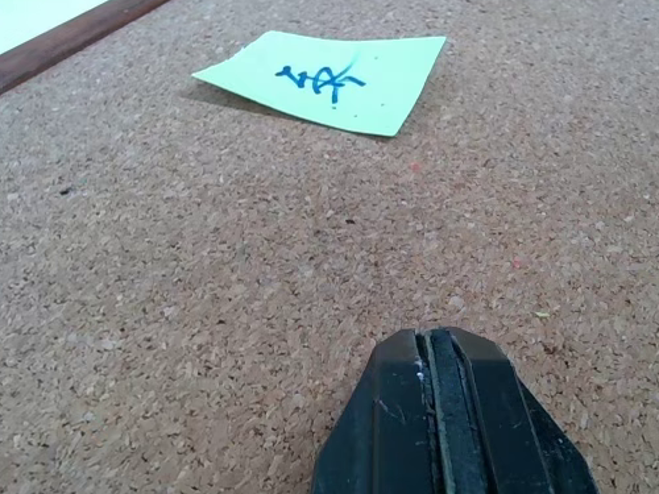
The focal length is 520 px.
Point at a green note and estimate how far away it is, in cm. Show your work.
Pixel: (351, 86)
Edge pixels: (200, 79), (422, 86)
Span in pixels = √((422 − 200)² + (86 − 79)²) = 222 px
True span ≈ 7.6 cm
Distance from the camera = focal length × true span ÷ span in pixels = 520 × 7.6 ÷ 222 = 17.8 cm
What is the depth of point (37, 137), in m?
0.157
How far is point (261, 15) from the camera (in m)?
0.214
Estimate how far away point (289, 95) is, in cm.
17.3
